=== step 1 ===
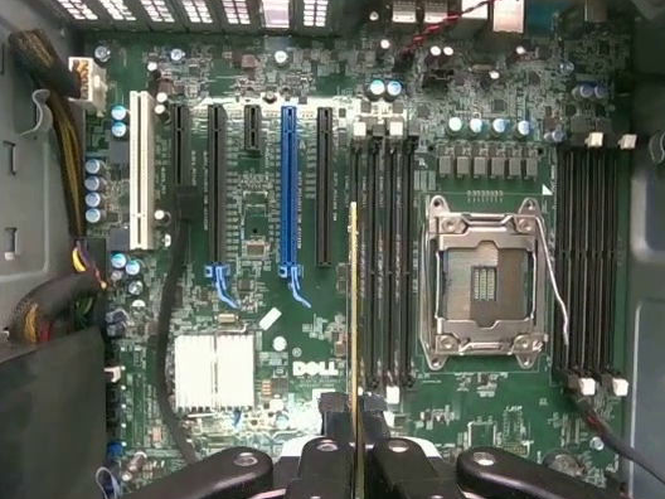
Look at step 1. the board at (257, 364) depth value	0.29 m
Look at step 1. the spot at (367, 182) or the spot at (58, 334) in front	the spot at (58, 334)
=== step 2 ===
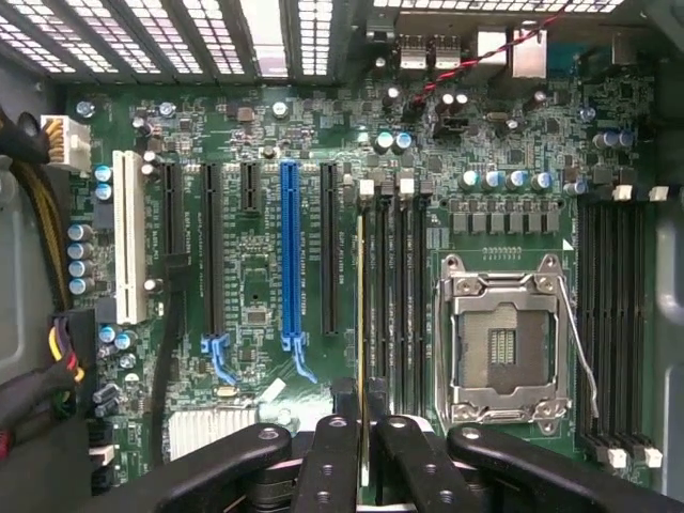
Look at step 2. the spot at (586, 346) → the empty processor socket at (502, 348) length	0.05 m
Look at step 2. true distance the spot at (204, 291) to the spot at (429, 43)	0.17 m
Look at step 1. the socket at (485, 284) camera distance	0.29 m
